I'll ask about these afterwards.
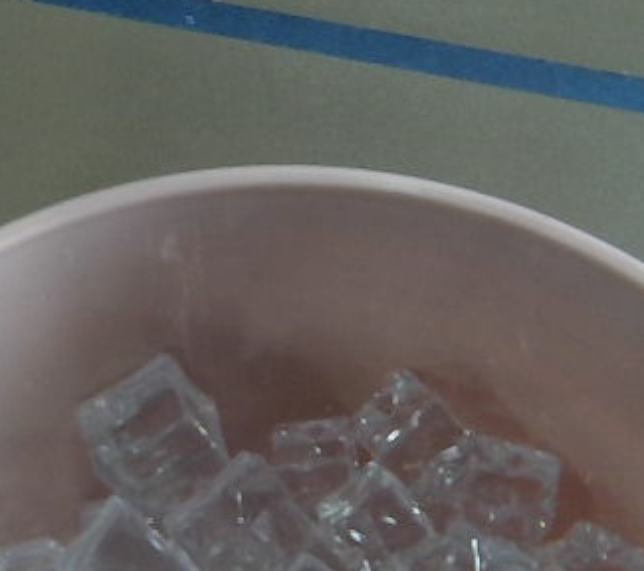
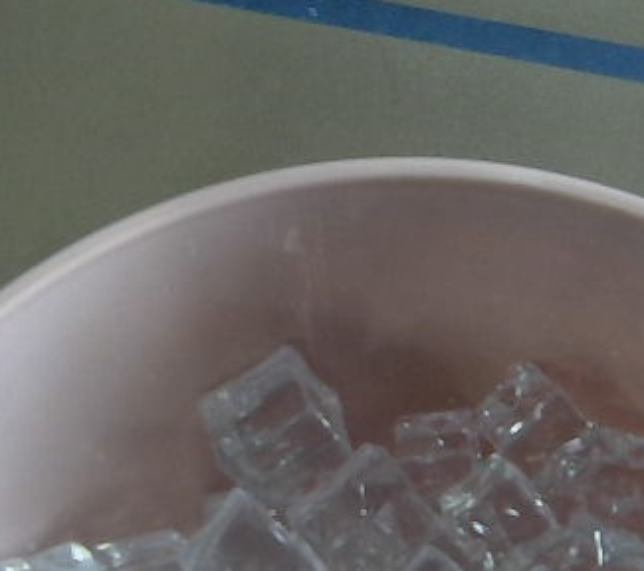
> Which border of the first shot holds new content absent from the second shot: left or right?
Right
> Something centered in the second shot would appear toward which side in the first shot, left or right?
Left
